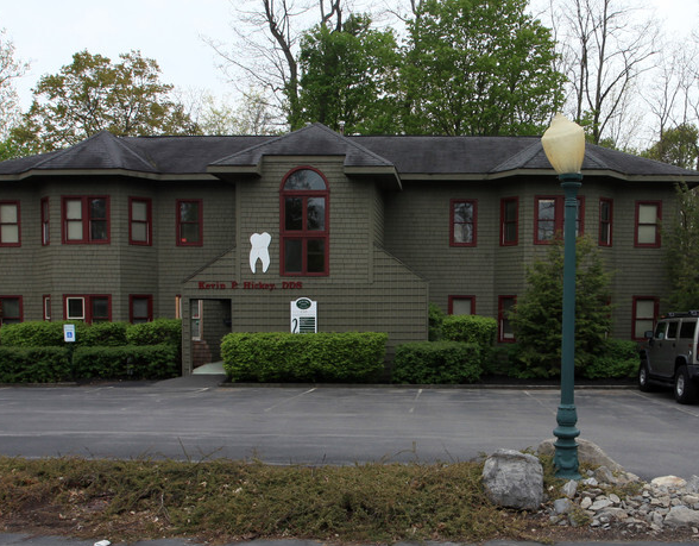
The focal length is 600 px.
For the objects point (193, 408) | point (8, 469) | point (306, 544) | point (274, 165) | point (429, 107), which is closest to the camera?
point (306, 544)

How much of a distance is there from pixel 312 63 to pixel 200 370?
19989 mm

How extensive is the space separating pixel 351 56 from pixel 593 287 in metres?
20.5

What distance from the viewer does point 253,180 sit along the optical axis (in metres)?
17.7

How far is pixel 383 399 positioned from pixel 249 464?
7221 mm

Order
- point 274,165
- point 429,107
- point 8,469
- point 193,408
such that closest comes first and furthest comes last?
point 8,469 → point 193,408 → point 274,165 → point 429,107

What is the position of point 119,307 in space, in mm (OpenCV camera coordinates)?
(-7563, 1128, 19453)

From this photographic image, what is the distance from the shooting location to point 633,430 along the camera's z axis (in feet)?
35.2

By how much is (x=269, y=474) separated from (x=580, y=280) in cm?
1299

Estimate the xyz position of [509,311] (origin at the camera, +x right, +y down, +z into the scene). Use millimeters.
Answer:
(5071, 1197, 19283)

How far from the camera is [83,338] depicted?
18.3 metres

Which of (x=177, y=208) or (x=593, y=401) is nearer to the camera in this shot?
(x=593, y=401)

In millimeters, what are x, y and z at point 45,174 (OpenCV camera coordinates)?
(-9806, -3187, 18882)

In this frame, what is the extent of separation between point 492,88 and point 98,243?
2011cm

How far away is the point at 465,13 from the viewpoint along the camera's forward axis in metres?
29.9

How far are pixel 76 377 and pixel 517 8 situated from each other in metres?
26.6

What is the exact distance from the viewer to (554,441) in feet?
24.4

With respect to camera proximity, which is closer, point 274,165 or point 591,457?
point 591,457

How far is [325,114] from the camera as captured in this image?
108 ft

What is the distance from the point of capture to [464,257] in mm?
20700

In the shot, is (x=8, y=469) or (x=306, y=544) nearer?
(x=306, y=544)

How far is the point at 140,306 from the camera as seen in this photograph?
20328mm

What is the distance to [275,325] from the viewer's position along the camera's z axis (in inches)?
700
